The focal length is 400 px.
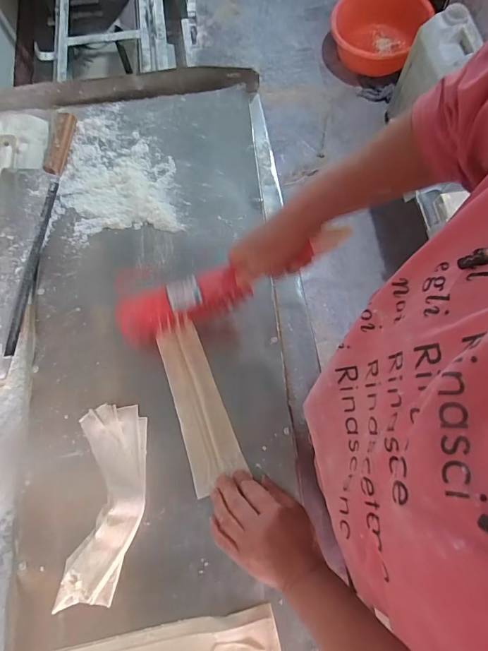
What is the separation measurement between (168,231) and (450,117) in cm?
41.6

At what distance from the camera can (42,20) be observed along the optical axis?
187.1 cm

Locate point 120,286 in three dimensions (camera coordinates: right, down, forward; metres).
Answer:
(-0.181, -0.057, 0.581)

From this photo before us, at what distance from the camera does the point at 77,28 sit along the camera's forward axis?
205.2cm

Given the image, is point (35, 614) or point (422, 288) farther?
point (35, 614)

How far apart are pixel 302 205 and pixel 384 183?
0.086 m

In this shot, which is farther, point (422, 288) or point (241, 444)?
point (241, 444)

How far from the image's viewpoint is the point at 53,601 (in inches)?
18.13

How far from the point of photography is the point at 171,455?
0.510 m

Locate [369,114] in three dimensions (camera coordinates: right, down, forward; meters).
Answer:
(0.599, -1.010, 1.902)

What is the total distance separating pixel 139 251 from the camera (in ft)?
2.041

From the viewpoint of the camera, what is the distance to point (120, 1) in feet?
6.887

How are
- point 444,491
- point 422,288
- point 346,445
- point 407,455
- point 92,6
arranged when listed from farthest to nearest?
point 92,6
point 346,445
point 422,288
point 407,455
point 444,491

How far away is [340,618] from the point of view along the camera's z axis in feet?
1.217

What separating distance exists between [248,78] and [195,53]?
1.677m

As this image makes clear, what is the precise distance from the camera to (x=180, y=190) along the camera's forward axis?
2.183 feet

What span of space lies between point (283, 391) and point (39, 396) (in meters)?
0.330

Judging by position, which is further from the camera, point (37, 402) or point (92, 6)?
point (92, 6)

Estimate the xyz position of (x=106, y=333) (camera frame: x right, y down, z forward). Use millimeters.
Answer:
(-195, 12, 565)

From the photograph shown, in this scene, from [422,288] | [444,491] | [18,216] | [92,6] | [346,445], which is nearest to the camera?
[444,491]

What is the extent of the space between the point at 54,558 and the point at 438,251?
53.1cm

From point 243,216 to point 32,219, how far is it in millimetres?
339

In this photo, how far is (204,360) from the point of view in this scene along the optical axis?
54.8 centimetres
